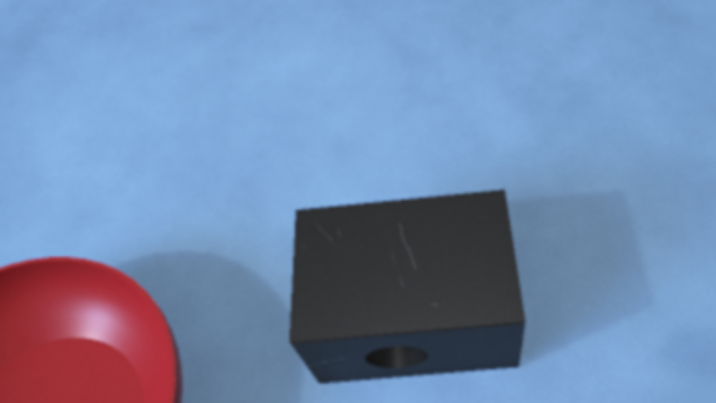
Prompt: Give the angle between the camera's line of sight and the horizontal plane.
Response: 56°

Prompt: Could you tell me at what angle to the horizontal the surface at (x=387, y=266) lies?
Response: 0°

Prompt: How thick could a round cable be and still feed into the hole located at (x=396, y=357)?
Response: 2 cm

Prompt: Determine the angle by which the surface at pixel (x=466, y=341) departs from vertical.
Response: 0°

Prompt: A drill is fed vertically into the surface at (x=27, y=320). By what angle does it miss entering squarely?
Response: 35°

